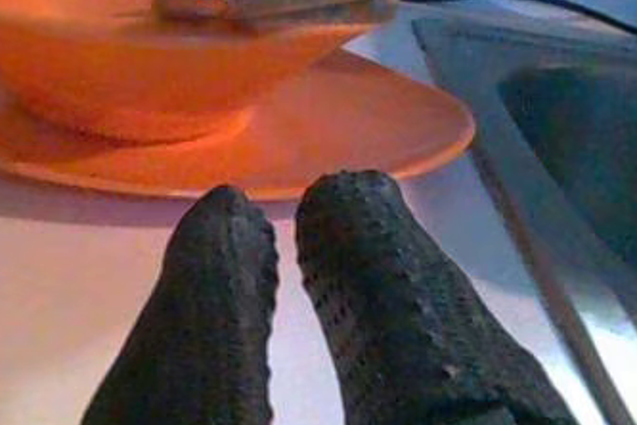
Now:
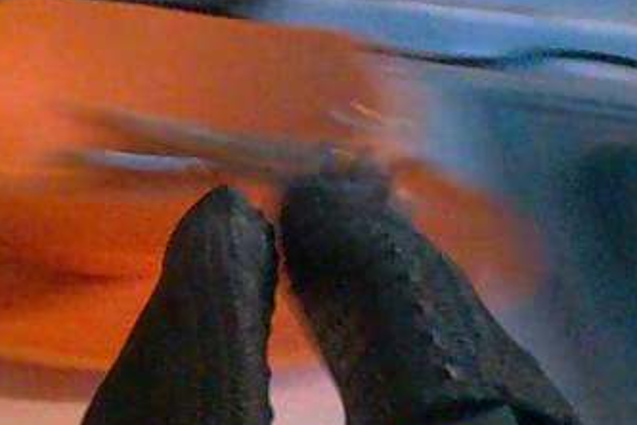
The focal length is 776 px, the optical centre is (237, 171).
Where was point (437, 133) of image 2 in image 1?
[395, 51]
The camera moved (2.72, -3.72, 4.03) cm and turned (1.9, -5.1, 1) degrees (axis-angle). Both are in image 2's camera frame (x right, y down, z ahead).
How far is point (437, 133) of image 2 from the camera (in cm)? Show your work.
Same point in image 1: (395, 51)
Lens distortion: small
Without the rotation = (395, 51) rotated by (-1.9, 5.1, -1) degrees = (466, 71)
Disparity in y = 71 - 133 = -62 px
Pixels from centre = 71 - 171 = -100 px
Depth = (focal length × move down - pixels from centre × move ahead) / disparity = (776 × (-3.72) - (-100) × 4.03) / (-62) = (-2886.72 - (-403)) / (-62) = -2483.72 / (-62) = 40.1 cm
